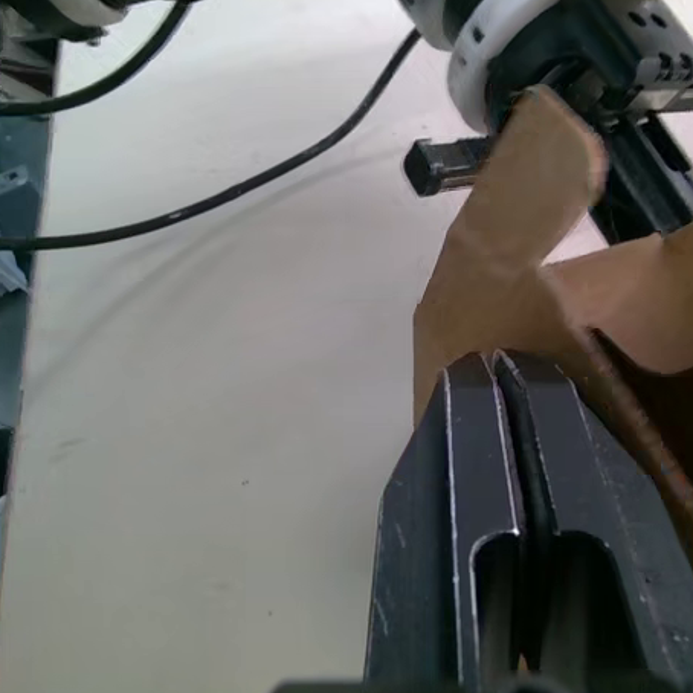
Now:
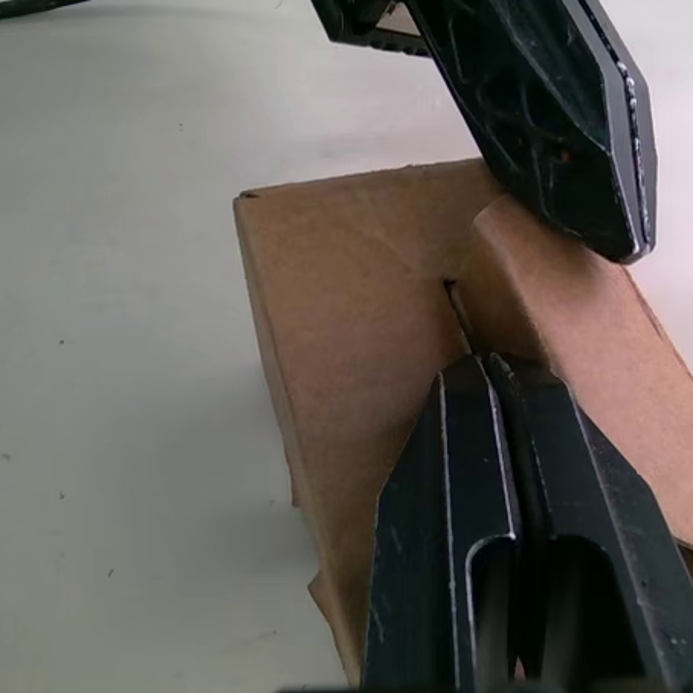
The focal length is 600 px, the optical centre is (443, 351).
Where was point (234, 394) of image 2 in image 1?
hidden
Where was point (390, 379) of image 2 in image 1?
hidden
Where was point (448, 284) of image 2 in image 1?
hidden
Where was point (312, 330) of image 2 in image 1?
hidden
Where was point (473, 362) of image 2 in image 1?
on the gripper
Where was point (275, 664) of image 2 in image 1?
out of view
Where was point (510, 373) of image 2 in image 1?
on the gripper
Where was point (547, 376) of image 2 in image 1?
on the gripper
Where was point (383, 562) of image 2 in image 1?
on the gripper
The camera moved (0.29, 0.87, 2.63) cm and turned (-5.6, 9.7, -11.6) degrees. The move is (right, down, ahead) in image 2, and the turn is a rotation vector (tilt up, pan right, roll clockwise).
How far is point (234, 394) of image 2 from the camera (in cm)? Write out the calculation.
Same point in image 1: hidden, so can't triangulate
Depth by eye ≈ 15.0 cm
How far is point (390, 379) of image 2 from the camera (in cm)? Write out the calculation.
Same point in image 1: hidden, so can't triangulate
Depth by eye ≈ 9.9 cm
